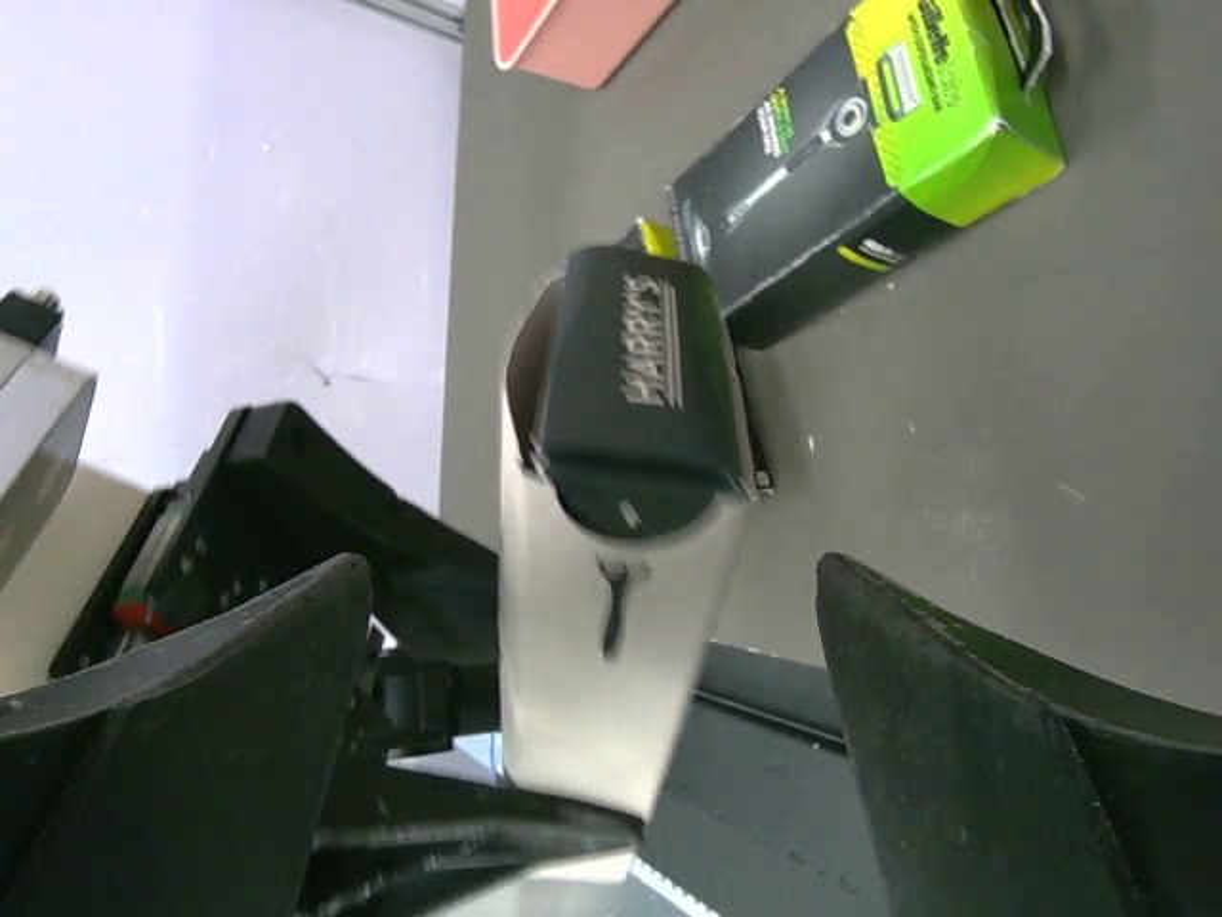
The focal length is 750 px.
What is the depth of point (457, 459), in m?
0.823
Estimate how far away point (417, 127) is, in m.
0.937
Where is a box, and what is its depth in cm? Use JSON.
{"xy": [909, 128], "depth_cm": 30.7}
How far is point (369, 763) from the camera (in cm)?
16.3
